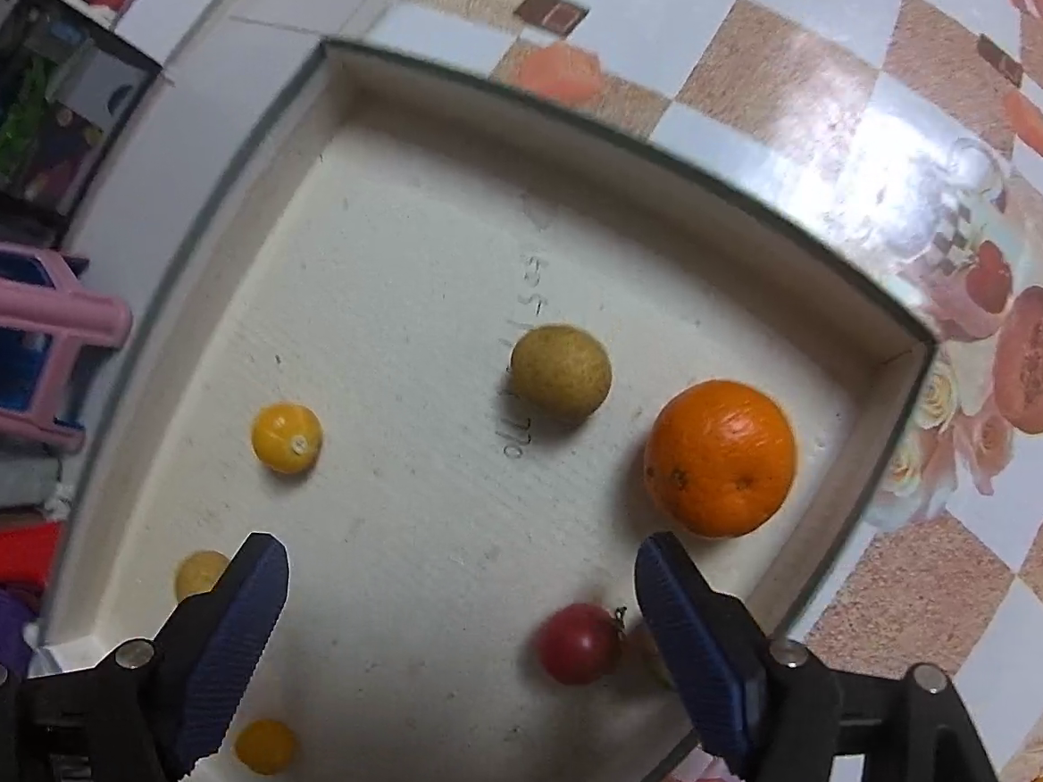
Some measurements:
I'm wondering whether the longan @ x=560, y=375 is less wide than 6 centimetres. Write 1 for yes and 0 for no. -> 1
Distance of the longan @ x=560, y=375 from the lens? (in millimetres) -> about 134 millimetres
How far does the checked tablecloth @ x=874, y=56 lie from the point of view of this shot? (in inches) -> about 5.2 inches
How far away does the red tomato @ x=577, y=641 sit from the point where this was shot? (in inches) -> about 5.2 inches
